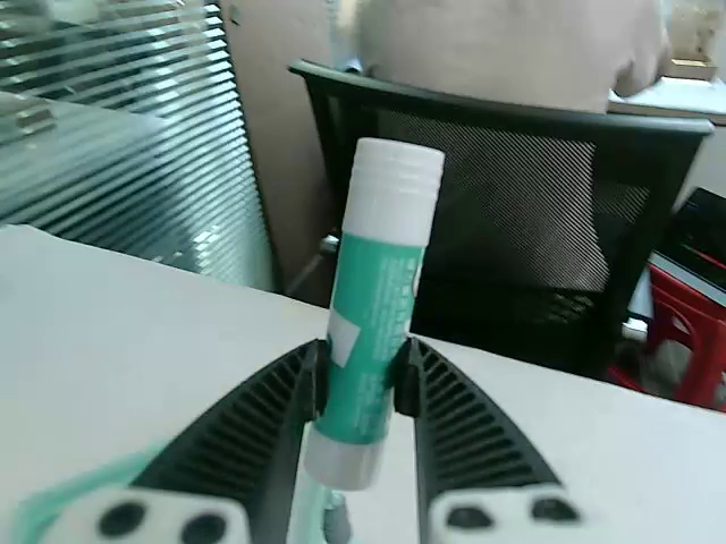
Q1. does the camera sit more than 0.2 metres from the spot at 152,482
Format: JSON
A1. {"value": false}

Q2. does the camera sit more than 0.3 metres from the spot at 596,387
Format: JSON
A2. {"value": true}

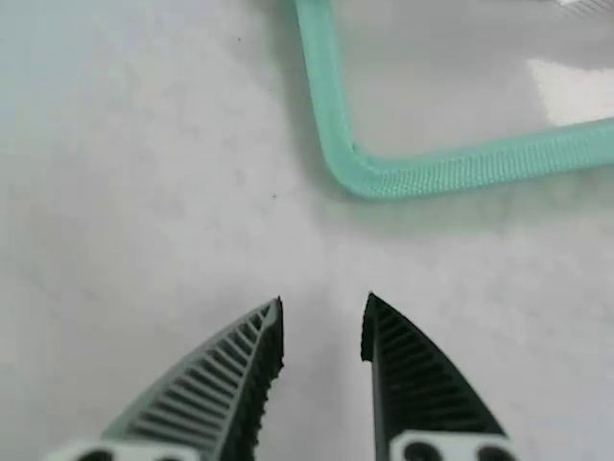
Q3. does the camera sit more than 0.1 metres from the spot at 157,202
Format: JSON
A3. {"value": true}

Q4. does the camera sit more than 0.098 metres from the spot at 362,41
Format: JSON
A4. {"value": true}

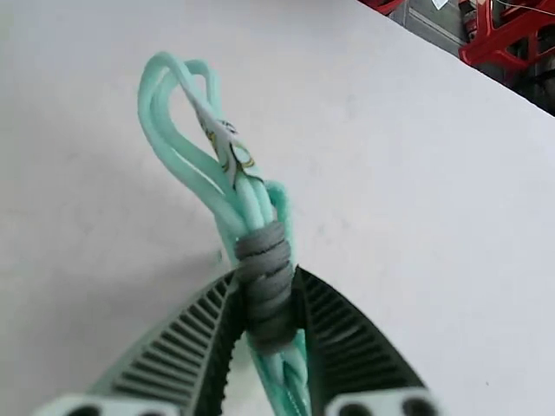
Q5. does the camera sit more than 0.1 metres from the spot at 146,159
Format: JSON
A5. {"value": true}

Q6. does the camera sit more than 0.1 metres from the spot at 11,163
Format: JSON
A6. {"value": true}

